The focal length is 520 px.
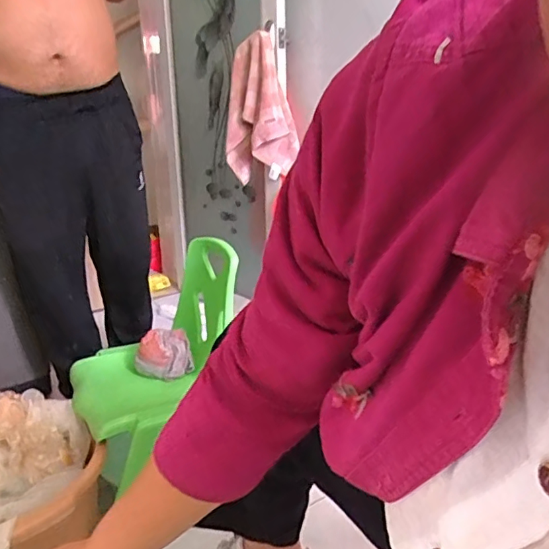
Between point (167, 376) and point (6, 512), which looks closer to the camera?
point (6, 512)

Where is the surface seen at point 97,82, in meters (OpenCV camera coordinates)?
(-0.383, -0.415, 1.119)

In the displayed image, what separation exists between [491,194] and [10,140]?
1.110 metres

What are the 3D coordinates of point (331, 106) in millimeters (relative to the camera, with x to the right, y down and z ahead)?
(31, -90, 277)

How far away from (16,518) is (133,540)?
1.223 ft

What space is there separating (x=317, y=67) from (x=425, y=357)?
62.12 inches

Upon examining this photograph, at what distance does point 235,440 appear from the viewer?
0.430 meters

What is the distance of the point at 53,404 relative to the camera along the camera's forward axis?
0.968 m

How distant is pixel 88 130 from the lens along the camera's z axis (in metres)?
1.144

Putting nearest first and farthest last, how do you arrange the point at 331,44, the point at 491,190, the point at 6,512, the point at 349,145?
the point at 491,190
the point at 349,145
the point at 6,512
the point at 331,44

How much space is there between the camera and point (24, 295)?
131.8 centimetres

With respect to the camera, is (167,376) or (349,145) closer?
(349,145)

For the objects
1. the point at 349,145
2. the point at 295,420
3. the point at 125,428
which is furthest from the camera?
the point at 125,428

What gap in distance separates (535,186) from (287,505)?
67.8cm

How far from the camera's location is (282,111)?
1.541m

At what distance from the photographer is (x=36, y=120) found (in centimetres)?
106.1

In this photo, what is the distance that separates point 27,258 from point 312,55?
103.8 centimetres

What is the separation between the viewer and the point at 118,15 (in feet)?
7.291

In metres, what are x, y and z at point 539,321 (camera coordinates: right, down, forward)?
(0.098, 0.017, 0.192)

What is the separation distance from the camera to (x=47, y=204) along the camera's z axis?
1205 millimetres

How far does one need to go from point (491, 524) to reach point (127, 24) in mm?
2536

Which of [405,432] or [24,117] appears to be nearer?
[405,432]

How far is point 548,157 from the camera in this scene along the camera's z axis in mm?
162
